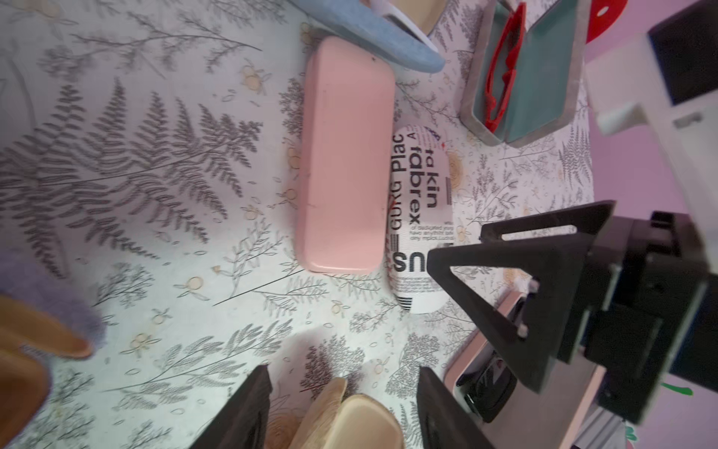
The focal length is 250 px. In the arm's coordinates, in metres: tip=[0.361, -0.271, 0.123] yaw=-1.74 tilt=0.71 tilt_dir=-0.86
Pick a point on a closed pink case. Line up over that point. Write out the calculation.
Closed pink case: at (345, 163)
Going straight down, the gripper lands at: (281, 309)
Error right in the picture ≈ 0.037 m
Error up in the picture ≈ 0.103 m
Picture right, in the arm's axes = (cos(yaw), sin(yaw)) = (cos(-1.74), sin(-1.74)) = (-0.168, -0.986)
Picture up, in the arm's axes = (-sin(yaw), cos(yaw)) = (0.986, -0.168)
Move = error right * picture right + error up * picture up = 0.037 * (-0.168, -0.986) + 0.103 * (0.986, -0.168) = (0.095, -0.054) m
Goal = tip + move = (0.361, -0.271) + (0.095, -0.054) = (0.456, -0.325) m
Length of the move = sqrt(0.095^2 + (-0.054)^2) = 0.109 m
Lined up before the move (within 0.02 m)? 0.109 >= 0.02, so no
